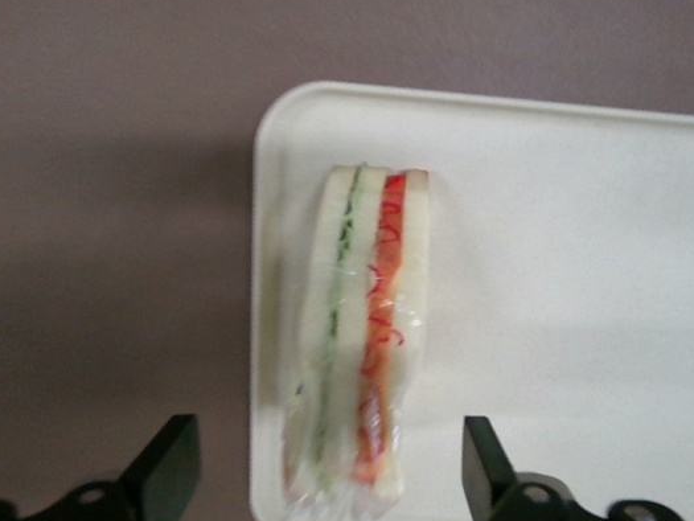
| camera depth of the cream tray at pixel [580, 336] (cm) | 27 |
| camera depth of pixel [29, 99] (cm) | 25 |
| deeper of pixel [580, 435] and the sandwich at pixel [357, 336] | pixel [580, 435] |
| measured distance the cream tray at pixel [580, 336] to the sandwich at pixel [357, 336] (cm) | 14 |
| estimated 3D distance, pixel [317, 295] to pixel [580, 435] (cm) | 19 |
